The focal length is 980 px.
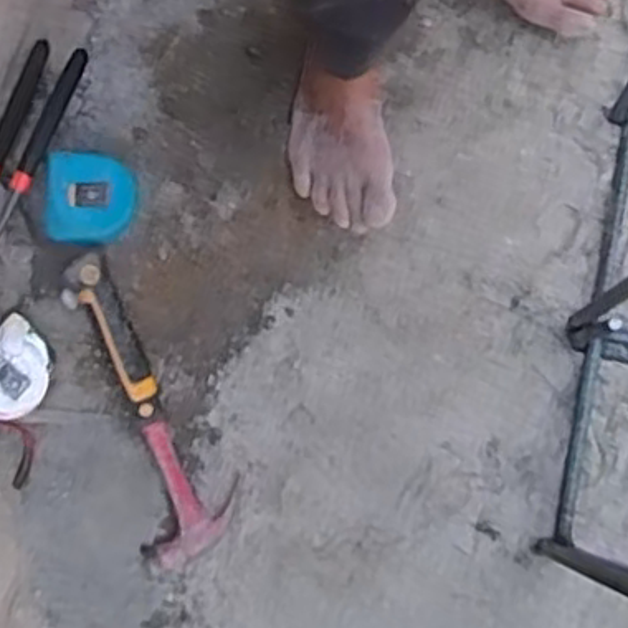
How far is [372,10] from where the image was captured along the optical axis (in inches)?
28.25

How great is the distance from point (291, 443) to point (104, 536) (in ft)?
0.565

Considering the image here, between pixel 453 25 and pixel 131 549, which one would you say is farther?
pixel 453 25

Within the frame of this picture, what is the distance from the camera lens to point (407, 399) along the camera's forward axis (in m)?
0.883

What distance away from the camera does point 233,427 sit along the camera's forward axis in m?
0.857

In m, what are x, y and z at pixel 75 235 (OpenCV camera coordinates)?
(-0.197, -0.065, 0.796)

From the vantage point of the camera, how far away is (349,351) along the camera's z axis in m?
0.879

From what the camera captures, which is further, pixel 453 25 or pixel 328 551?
pixel 453 25

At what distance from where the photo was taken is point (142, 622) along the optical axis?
82.8cm

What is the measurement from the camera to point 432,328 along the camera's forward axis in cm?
89.8

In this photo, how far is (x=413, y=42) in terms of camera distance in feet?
3.046

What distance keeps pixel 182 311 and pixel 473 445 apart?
0.919ft

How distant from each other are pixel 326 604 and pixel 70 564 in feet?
0.707

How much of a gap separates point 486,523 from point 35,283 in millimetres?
433

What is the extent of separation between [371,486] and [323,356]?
0.385 feet

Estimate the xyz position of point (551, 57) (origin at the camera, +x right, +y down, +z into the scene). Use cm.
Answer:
(23.3, -25.2, 94.1)

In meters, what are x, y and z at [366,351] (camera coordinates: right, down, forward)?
(0.046, 0.031, 0.882)

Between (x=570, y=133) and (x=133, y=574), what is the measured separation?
1.839ft

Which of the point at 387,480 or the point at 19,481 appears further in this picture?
the point at 387,480

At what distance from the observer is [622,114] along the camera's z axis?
92.1 cm

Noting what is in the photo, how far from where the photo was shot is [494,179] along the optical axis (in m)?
0.922
